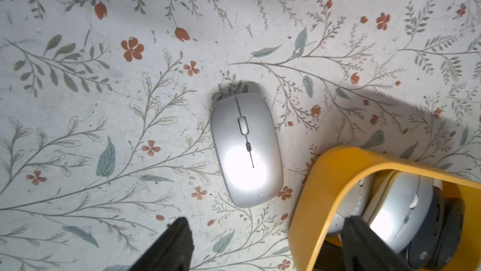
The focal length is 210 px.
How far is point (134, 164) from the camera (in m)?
0.19
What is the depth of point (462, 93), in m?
0.27
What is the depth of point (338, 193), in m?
0.17
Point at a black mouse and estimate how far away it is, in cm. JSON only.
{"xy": [449, 240], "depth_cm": 24.5}
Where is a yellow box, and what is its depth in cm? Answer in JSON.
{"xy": [345, 165], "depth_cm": 19.3}
